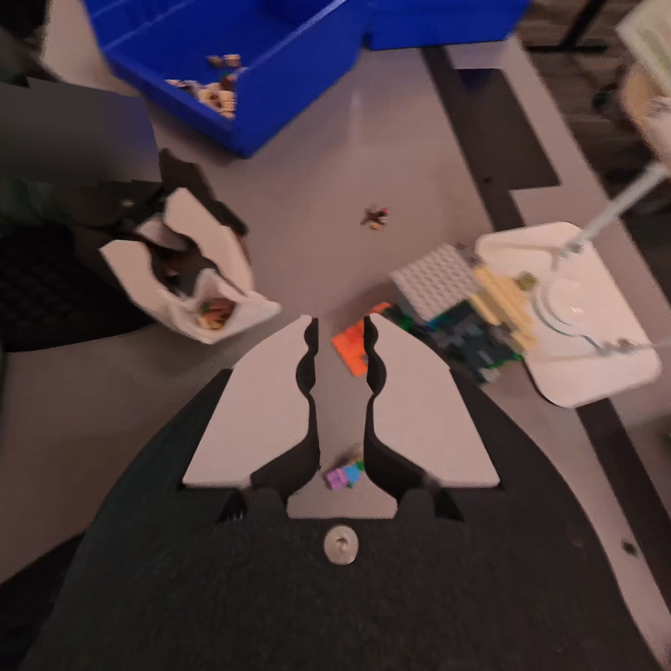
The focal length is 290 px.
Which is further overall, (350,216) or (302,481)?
(350,216)

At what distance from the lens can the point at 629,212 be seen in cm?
139.9

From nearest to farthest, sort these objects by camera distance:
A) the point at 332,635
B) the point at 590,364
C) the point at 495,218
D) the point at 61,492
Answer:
the point at 332,635, the point at 61,492, the point at 590,364, the point at 495,218

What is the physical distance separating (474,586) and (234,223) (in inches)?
10.30

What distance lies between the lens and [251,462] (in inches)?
2.62

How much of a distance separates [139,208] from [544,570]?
27.8 centimetres

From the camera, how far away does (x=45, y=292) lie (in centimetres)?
29.1

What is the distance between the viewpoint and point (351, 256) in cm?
35.8

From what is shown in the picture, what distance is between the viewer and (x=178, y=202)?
21.5 centimetres

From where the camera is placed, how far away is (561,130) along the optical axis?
46.6cm

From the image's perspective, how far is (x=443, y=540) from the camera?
0.162 feet

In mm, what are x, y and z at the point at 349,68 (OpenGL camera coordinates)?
(22, 411, -456)

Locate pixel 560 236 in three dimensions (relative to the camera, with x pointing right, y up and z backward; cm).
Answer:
(30.3, 13.4, -39.0)

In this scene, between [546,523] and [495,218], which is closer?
[546,523]

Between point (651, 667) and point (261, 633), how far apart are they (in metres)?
0.054

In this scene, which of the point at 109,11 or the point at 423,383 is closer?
the point at 423,383

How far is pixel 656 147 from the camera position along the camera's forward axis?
0.226m

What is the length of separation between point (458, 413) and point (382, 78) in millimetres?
580

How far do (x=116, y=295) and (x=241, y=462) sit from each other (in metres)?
0.309

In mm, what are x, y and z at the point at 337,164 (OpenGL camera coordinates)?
(4, 233, -402)

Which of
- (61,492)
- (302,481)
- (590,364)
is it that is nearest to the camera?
(302,481)

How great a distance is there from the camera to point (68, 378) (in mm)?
285

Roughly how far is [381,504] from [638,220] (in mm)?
1943
